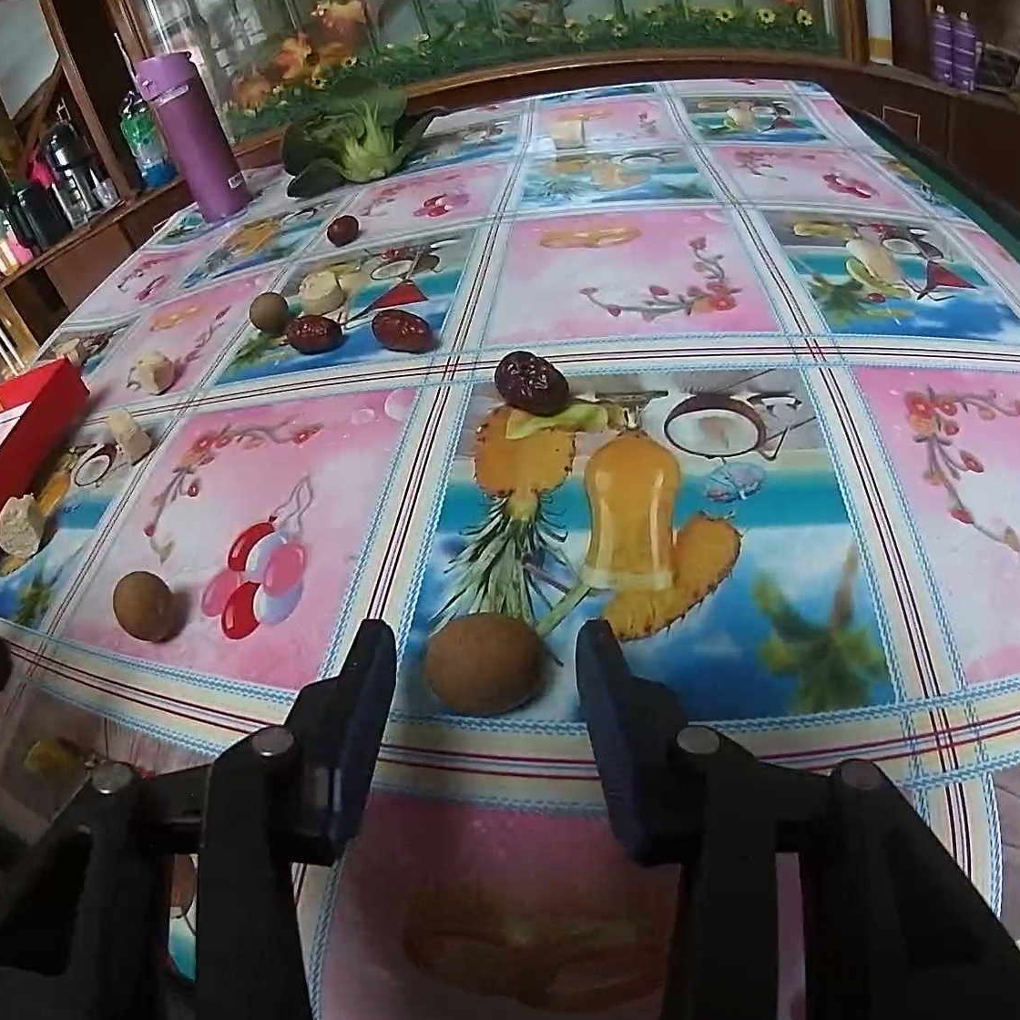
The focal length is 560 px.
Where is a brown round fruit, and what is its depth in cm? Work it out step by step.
Location: (484, 659)
Opposite edges: (423, 664), (541, 664)
Apparent span = 541 - 423 = 118 px
Physical span ≈ 2.6 cm
Distance from the camera = focal length × physical span / apparent span = 560 × 2.6 / 118 = 12.3 cm
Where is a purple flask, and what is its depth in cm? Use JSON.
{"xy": [170, 84], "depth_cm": 40.5}
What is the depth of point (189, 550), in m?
0.183
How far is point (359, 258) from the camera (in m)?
0.319
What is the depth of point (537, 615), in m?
0.138
